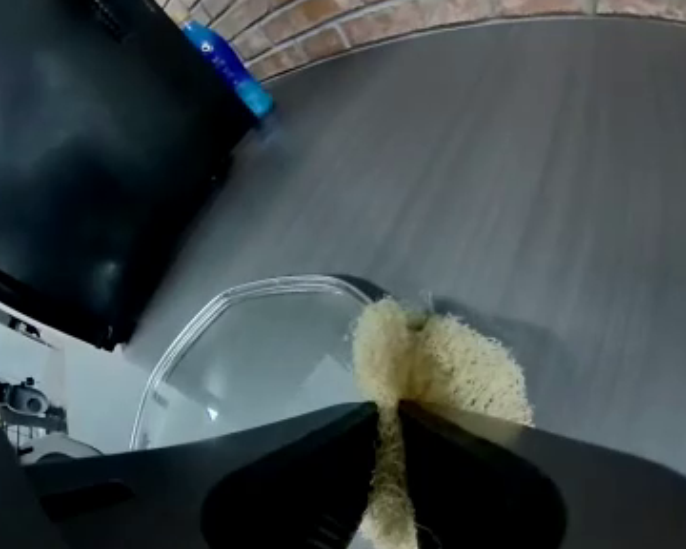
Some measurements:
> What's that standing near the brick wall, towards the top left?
It is a blue bottle with a lighter blue end.
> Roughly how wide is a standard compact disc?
A standard compact disc is 12 centimetres across.
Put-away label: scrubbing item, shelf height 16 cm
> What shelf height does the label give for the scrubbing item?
The label gives a shelf height of 16 cm.
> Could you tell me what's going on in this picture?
A dark gripper is pinching a pale yellow, fibrous sponge-like object above a grey surface. A clear, angular-rimmed object sits beside it, with a black boxy object and a blue bottle farther back. A brick wall runs along the top of the view.
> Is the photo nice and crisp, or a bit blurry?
It is a bit soft and blurry, with little fine detail in the background.
> I want to know how far the surface at (x=566, y=269) is from the yellow scrub sponge located at (x=437, y=361). I need it in mm. Answer in JSON.
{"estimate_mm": 79}
